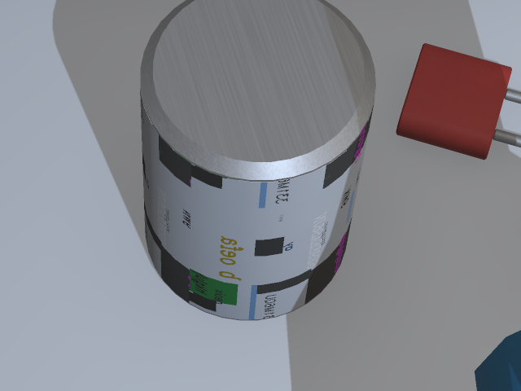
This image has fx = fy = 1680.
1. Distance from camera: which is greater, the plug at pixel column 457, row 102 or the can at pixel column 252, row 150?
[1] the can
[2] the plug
[2] the plug
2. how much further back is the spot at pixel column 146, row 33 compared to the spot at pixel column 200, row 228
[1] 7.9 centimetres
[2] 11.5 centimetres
[2] 11.5 centimetres
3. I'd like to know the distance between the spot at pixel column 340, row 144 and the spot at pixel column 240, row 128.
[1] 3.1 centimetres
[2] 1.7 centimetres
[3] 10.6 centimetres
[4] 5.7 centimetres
[1] 3.1 centimetres
